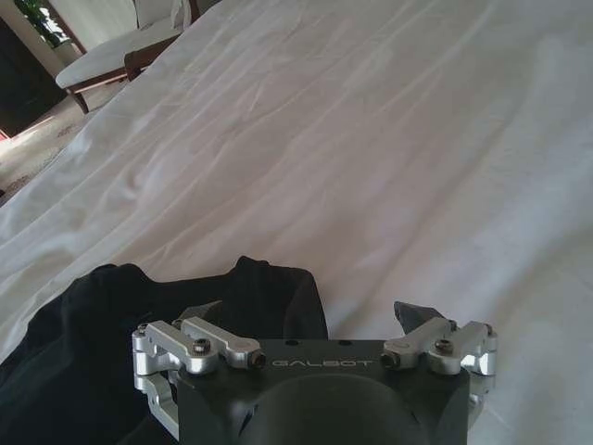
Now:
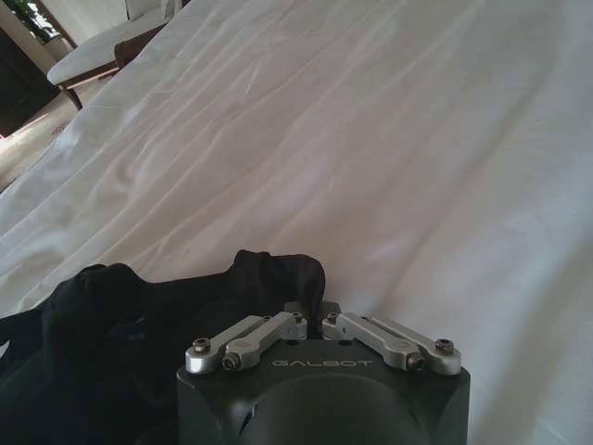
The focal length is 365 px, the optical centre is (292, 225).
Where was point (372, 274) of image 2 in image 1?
[355, 281]
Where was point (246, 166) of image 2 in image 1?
[247, 179]
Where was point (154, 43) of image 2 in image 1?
[164, 56]
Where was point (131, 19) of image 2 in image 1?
[140, 28]
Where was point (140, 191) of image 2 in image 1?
[148, 198]
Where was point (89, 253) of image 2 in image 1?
[99, 254]
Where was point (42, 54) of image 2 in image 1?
[51, 57]
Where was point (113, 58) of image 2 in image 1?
[122, 66]
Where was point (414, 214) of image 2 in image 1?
[395, 229]
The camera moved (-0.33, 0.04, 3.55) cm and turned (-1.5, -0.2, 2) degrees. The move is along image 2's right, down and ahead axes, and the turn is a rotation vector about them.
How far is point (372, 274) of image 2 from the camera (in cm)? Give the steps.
Same point in image 1: (355, 281)
Lens distortion: small
With the camera's turn undone = (355, 281) rotated by (1.5, 0.2, -2) degrees = (358, 269)
Shift in x = 358 - 372 = -14 px
Pixels from centre = 358 - 292 = 66 px
Depth = (focal length · move right - pixels from centre · move ahead) / shift = (365 · (-0.33) - 66 · 3.55) / (-14) = (-120.45 - 234.3) / (-14) = -354.75 / (-14) = 25.3 cm
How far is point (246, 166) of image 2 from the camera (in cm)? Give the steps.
Same point in image 1: (247, 179)
Lens distortion: small
With the camera's turn undone = (247, 179) rotated by (1.5, 0.2, -2) degrees = (246, 171)
Shift in y = 171 - 166 = 5 px, too small to triangulate
Depth ≈ 40.4 cm
